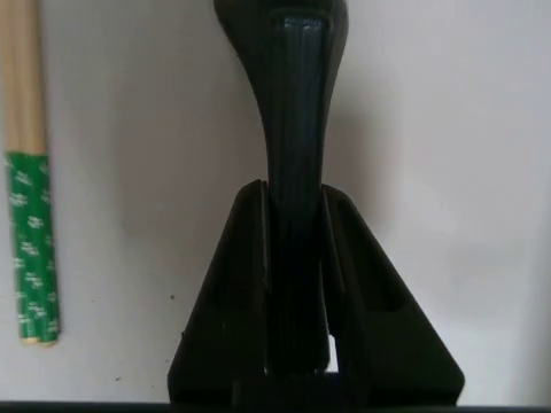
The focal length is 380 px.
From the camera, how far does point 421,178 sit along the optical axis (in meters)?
0.16

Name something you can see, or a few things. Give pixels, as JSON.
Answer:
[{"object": "black spoon", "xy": [279, 68]}]

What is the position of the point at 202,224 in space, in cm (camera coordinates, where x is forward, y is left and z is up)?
(15.2, 3.0, -0.7)

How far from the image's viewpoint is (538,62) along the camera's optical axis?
15.7cm

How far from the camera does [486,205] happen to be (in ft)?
0.55

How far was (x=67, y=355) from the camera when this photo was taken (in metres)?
0.15

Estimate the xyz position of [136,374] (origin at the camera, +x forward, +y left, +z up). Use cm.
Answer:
(15.9, 6.0, -7.2)

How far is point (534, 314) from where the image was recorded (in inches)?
7.01

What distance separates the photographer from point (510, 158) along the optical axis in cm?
16.5

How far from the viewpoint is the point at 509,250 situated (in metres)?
0.17

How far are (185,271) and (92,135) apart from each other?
0.06 m

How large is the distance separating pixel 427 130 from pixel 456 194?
0.103ft

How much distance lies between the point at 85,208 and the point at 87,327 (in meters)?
0.05

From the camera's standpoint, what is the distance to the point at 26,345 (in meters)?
0.15

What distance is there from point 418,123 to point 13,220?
165 millimetres
